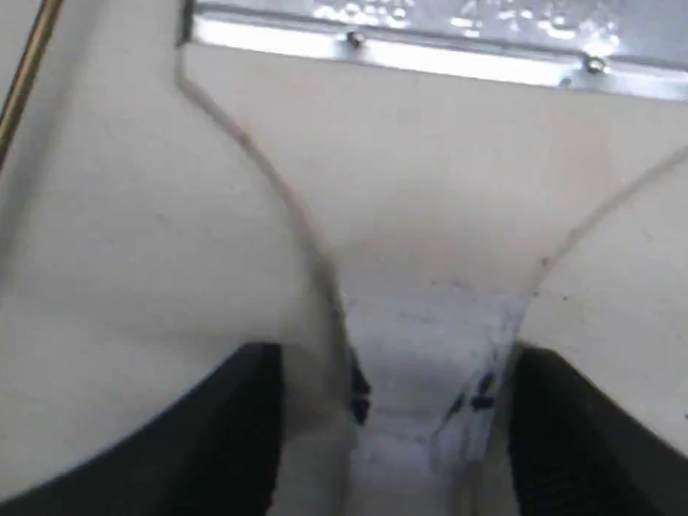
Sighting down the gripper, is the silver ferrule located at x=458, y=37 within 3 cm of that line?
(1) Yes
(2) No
(2) No
